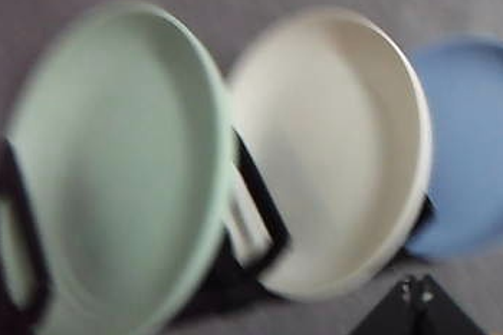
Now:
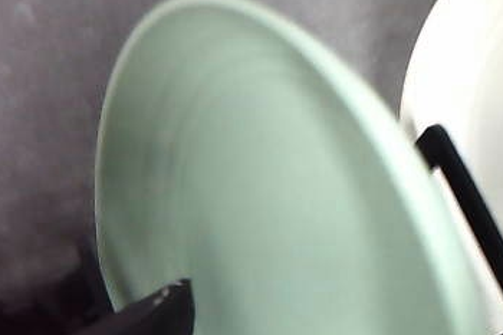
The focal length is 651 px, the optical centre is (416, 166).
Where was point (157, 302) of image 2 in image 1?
on the gripper
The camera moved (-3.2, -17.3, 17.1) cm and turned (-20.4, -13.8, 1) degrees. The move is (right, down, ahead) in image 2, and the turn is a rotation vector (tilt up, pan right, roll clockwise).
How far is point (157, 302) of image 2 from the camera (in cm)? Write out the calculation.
Match in image 1: it moves with the camera, so can't triangulate
Estimated depth: about 11.7 cm
